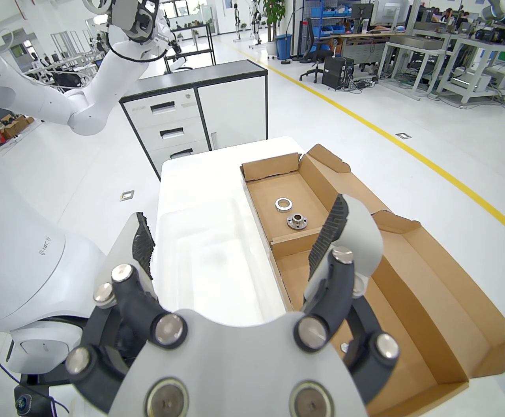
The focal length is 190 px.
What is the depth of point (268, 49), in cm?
461.5
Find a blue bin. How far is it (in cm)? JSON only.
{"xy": [283, 45], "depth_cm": 446.1}
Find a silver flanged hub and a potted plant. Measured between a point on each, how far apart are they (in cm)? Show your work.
Silver flanged hub: pixel (297, 222), depth ≈ 51.9 cm
Potted plant: pixel (274, 9), depth ≈ 437.0 cm
Difference in the image plane ≈ 471.8 cm
Depth difference = 437.0 − 51.9 = 385.1 cm
Distance = √(difference in the image plane² + depth difference²) = √(471.8² + 385.1²) = 609.0 cm
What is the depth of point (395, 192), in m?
1.47
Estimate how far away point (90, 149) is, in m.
2.57
